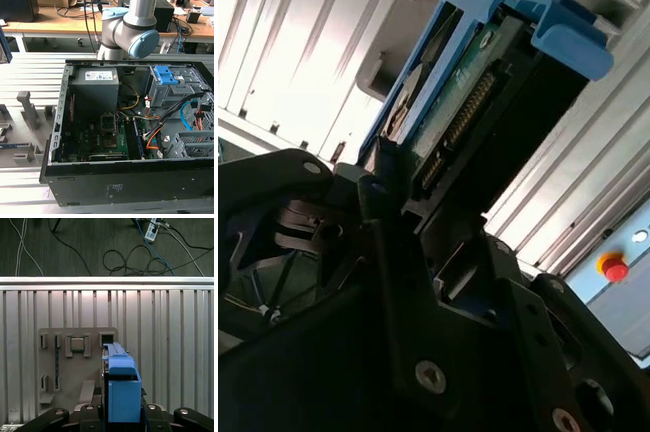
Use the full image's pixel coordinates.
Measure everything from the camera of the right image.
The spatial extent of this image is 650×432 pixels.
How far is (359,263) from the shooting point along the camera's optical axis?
9.5 cm

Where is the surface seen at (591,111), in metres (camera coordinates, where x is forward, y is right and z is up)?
(0.480, 0.181, 0.121)

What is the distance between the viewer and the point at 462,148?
0.114 meters

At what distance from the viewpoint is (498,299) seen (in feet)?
0.336

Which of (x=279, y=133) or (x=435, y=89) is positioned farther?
(x=279, y=133)

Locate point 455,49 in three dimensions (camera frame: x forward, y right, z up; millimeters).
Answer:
(142, 7, 59)

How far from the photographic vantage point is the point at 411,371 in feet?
0.213

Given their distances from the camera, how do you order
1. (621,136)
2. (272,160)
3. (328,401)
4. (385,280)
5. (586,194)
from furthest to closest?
(586,194) → (621,136) → (272,160) → (385,280) → (328,401)

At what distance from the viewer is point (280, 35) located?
41.4 centimetres

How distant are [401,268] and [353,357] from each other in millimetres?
23

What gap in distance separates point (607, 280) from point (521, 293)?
0.506 metres

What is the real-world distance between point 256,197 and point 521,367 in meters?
0.066

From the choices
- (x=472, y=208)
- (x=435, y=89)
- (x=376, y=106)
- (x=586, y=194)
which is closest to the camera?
(x=472, y=208)

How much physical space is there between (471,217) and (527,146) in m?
0.027

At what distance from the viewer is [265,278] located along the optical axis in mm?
1583

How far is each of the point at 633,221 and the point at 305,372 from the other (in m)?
0.529

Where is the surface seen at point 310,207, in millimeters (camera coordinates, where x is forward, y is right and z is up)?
(104, -32, 2)

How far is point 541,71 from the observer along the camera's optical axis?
0.101m

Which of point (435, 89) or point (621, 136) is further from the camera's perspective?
point (621, 136)

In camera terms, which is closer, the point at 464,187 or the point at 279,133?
the point at 464,187

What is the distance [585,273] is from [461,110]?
492 millimetres

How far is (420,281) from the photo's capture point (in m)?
0.087

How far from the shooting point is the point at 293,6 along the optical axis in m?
0.401
